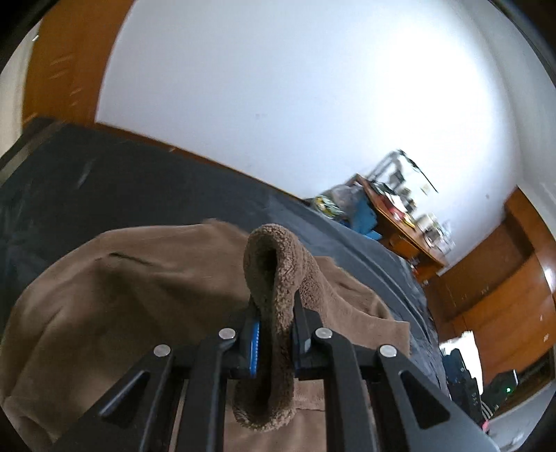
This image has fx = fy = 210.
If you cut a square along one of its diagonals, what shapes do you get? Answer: You get two identical right-angled isosceles triangles.
Out of the surface at 330,379 and the surface at 243,142, which one is the farther away? Answer: surface at 243,142
Let me know the depth of the brown fleece garment at 139,296. [centimeters] Digits only. Answer: 17.0
Find the distance between the surface at 324,226 and the camera. [centimeters] Digits only. Answer: 46.4
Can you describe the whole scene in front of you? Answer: I see a tan-brown piece of fabric spread over a dark surface, with a fold of it raised up near my black gripper fingers. Behind it is a pale wall, with wooden furniture at the sides and a cluttered collection of small items towards the right.
Please tell me the depth of the surface at 395,104 as seen from the camera. [centimeters] Digits only. Answer: 123.8
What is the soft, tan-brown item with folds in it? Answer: It looks like a piece of soft fabric, probably a fleece garment.
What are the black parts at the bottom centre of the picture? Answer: Your gripper's fingers
